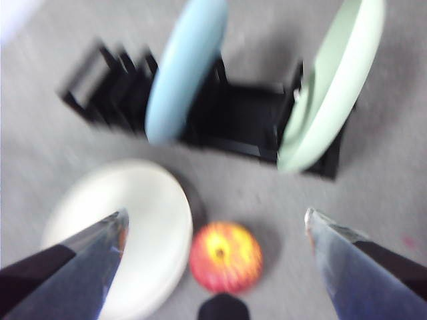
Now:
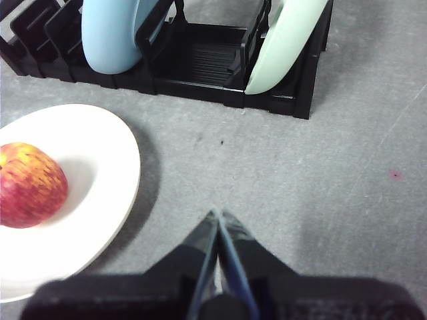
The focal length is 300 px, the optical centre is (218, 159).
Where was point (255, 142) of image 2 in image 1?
[286, 201]
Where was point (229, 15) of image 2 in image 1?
[265, 67]
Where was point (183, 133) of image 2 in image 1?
[225, 188]
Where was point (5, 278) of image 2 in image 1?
hidden
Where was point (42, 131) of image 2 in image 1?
[115, 184]
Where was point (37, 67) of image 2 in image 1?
[106, 123]
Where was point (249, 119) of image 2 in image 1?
[282, 177]
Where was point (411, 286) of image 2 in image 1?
out of view
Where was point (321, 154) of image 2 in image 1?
[344, 217]
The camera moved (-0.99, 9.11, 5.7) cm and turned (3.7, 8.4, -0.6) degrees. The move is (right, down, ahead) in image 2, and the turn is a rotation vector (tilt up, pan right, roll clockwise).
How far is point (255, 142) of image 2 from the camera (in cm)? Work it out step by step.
Match in image 1: (286, 201)
Lens distortion: small
Without the rotation = (286, 201) rotated by (-3.7, -8.4, 0.6) degrees = (241, 220)
Disparity in y = 220 - 142 = 78 px
Pixels from centre = 220 - 159 = 61 px
Depth = (focal length * move down - pixels from centre * move ahead) / disparity = (300 * 9.11 - 61 * 5.7) / 78 = (2733 - 347.7) / 78 = 2385.3 / 78 = 30.6 cm
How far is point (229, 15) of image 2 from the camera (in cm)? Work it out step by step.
Match in image 1: (265, 67)
Lens distortion: small
Without the rotation = (265, 67) rotated by (-3.7, -8.4, 0.6) degrees = (221, 89)
Disparity in y = 89 - 15 = 74 px
Pixels from centre = 89 - 159 = -70 px
Depth = (focal length * move down - pixels from centre * move ahead) / disparity = (300 * 9.11 - (-70) * 5.7) / 74 = (2733 - (-399)) / 74 = 3132 / 74 = 42.3 cm
